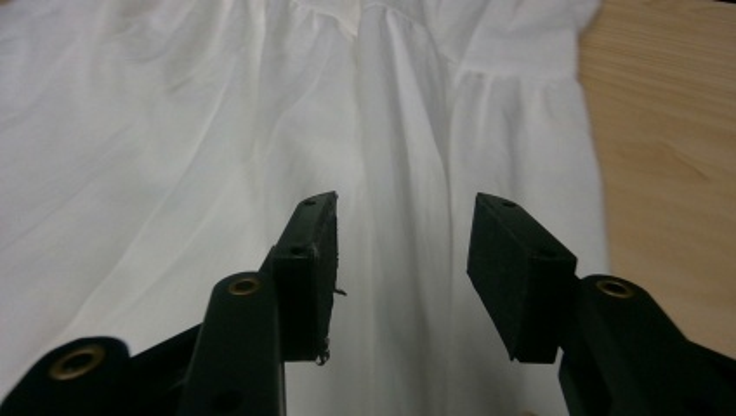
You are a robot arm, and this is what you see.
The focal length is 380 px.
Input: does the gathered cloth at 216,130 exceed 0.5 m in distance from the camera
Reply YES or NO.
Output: NO
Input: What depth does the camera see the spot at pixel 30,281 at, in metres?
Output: 0.18
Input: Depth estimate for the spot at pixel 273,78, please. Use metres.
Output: 0.27
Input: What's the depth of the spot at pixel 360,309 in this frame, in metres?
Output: 0.16
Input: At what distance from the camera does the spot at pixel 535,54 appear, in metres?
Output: 0.26
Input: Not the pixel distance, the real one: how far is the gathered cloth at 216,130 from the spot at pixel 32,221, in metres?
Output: 0.11
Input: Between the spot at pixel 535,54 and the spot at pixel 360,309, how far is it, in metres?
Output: 0.21
